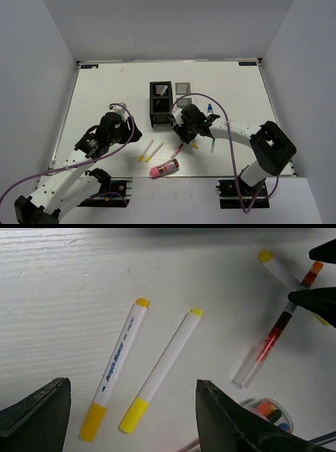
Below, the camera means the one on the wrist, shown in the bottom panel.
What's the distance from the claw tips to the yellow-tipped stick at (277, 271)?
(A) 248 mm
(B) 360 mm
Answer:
(A)
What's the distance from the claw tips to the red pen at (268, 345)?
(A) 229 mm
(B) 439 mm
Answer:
(A)
